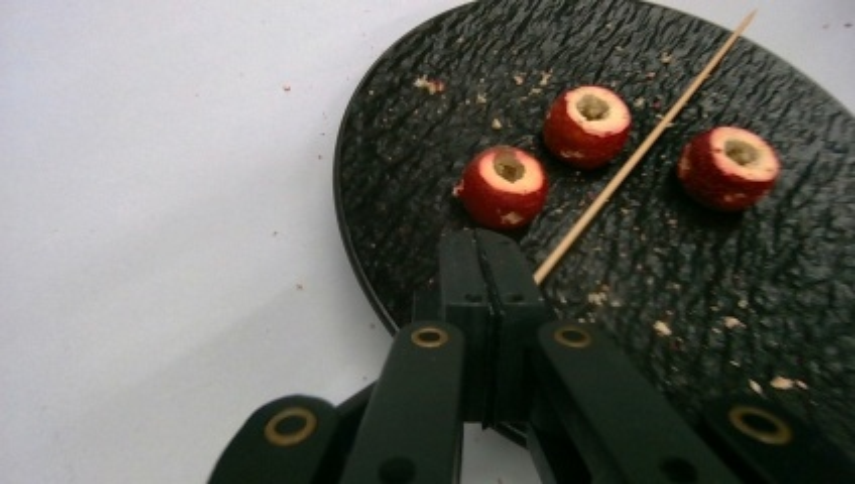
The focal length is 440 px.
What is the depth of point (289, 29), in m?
0.215
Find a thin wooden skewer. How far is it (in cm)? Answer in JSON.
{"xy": [577, 228], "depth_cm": 15.8}
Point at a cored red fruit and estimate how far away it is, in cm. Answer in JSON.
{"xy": [501, 190], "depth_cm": 14.0}
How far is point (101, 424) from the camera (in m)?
0.124
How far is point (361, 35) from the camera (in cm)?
21.6
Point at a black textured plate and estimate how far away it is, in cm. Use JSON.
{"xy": [741, 277], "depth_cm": 15.1}
